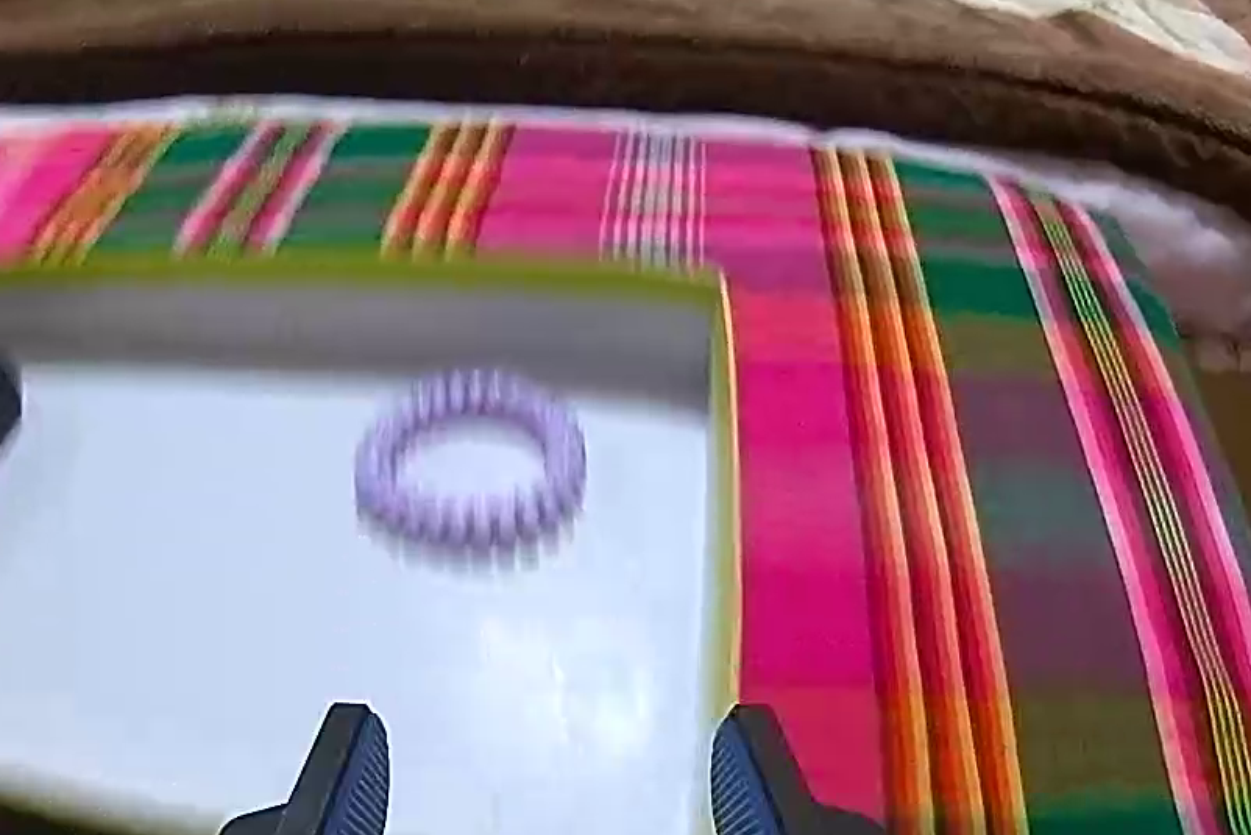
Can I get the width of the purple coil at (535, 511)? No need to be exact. Approx. 5 cm
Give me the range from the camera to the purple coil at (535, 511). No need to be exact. Approx. 21 cm
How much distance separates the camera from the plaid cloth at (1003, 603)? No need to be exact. Approx. 20 cm
